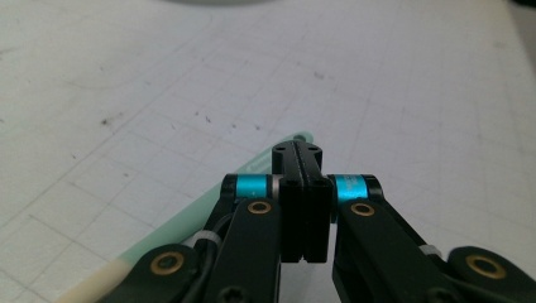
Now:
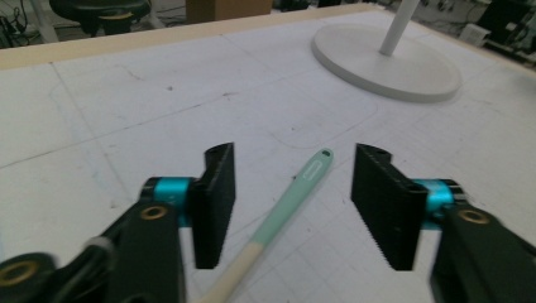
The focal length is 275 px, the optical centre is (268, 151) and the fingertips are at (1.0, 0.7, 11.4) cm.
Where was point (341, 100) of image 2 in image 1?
[167, 22]
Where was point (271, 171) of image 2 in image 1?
[69, 124]
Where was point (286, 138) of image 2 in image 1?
[92, 81]
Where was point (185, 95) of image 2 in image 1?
out of view
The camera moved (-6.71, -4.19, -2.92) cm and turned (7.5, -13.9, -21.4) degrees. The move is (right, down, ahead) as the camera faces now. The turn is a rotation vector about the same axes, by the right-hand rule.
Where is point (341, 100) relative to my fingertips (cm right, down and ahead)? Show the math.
In image 1: (167, 22)
Lens distortion: small
With the camera's turn undone = (167, 22) rotated by (-7.5, 13.9, 21.4) degrees = (282, 53)
Disparity in x = 282 - 341 = -59 px
Pixels from centre = 282 - 268 = 14 px
Depth = (focal length · move right - pixels from centre · move ahead) / disparity = (275 · (-6.71) - 14 · (-2.92)) / (-59) = (-1845.25 - (-40.88)) / (-59) = -1804.37 / (-59) = 30.6 cm
Right of the camera ≈ 8.3 cm
Down from the camera ≈ -5.7 cm
Offset = (right, down, depth) - fingertips = (8.3, -5.7, 30.6) - (1.0, 0.7, 11.4) = (7.3, -6.4, 19.2) cm
If I closed now, would that point be between the fingertips? no
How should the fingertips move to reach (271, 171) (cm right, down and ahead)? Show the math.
In image 1: (69, 124)
Lens distortion: small
With the camera's turn undone = (69, 124) rotated by (-7.5, 13.9, 21.4) degrees = (171, 111)
Disparity in x = 171 - 271 = -100 px
Pixels from centre = 171 - 268 = -97 px
Depth = (focal length · move right - pixels from centre · move ahead) / disparity = (275 · (-6.71) - (-97) · (-2.92)) / (-100) = (-1845.25 - 283.24) / (-100) = -2128.49 / (-100) = 21.3 cm
Right of the camera = (x - centre x) · depth / focal length = (271 - 268) · 21.3 / 275 = 0.2 cm
Down from the camera = (y - centre y) · depth / focal length = (171 - 151) · 21.3 / 275 = 1.5 cm
Offset = (right, down, depth) - fingertips = (0.2, 1.5, 21.3) - (1.0, 0.7, 11.4) = (-0.8, 0.8, 9.9) cm
If I closed now, would that point be between the fingertips? no
